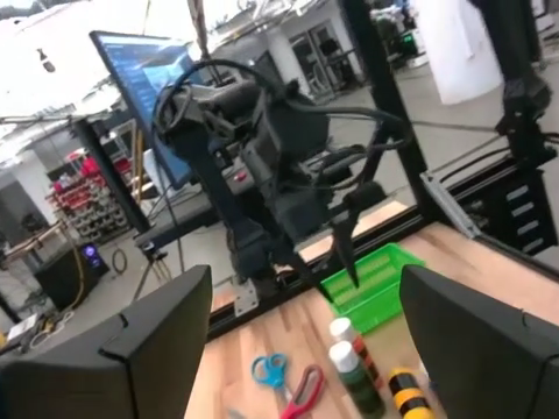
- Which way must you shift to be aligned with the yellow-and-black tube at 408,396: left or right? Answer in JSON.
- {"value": "right"}
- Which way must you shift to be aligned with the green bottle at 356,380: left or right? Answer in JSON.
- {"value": "right"}
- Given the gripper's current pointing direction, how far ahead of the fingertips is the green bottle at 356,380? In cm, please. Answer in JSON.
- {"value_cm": 23.1}
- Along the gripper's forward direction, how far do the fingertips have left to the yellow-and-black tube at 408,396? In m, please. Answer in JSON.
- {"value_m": 0.217}
